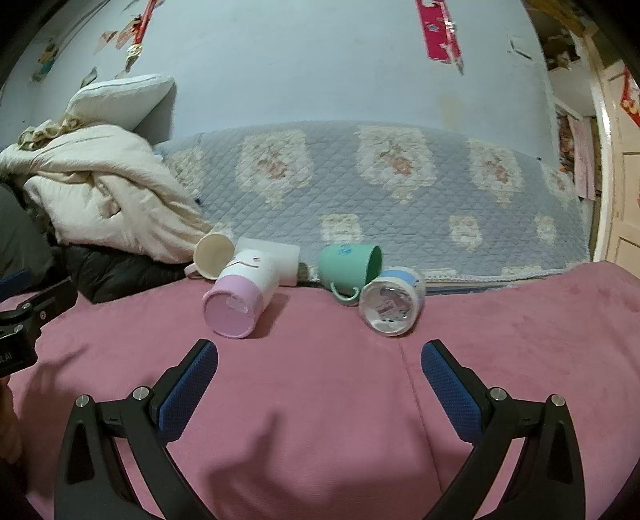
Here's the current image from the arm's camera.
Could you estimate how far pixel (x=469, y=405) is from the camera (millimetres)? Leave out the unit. 61
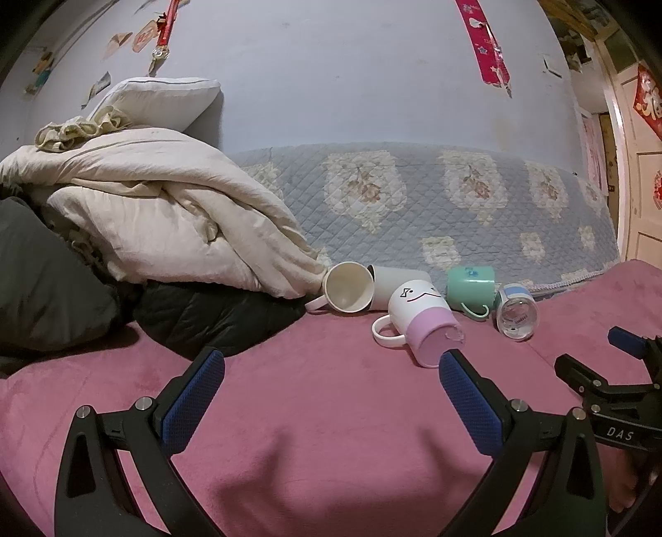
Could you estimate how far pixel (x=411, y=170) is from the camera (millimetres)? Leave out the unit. 547
